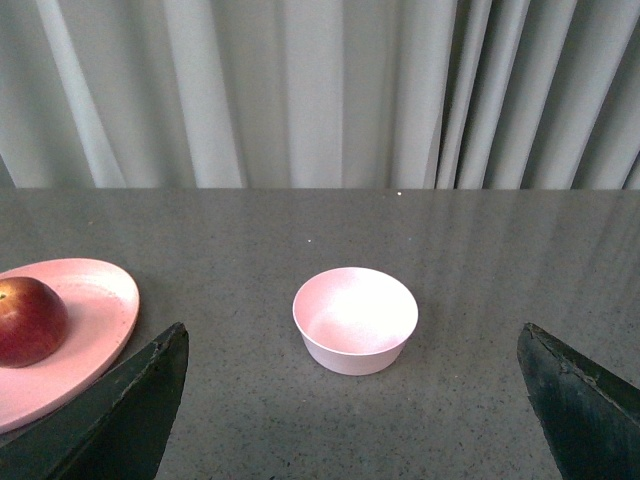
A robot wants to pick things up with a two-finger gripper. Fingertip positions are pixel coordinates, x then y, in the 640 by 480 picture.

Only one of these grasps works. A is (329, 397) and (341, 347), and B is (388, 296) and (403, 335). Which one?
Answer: A

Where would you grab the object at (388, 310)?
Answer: [[285, 319], [335, 324]]

